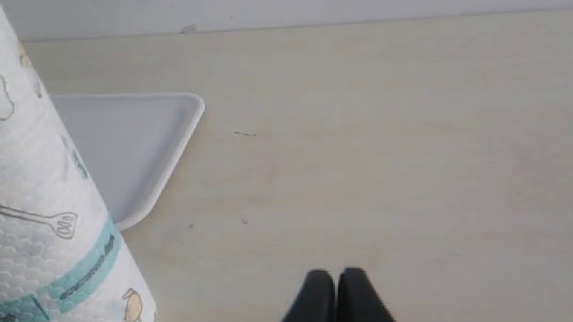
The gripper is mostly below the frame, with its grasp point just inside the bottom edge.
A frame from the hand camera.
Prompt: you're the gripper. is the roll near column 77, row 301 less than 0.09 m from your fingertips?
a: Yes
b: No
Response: b

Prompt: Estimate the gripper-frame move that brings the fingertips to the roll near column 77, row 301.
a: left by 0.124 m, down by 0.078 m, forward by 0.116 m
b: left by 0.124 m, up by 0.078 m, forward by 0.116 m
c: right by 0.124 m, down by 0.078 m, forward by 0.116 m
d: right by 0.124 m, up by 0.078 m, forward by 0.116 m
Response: a

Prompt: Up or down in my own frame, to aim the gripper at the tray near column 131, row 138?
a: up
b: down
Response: b

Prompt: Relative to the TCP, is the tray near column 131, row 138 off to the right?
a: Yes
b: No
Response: b

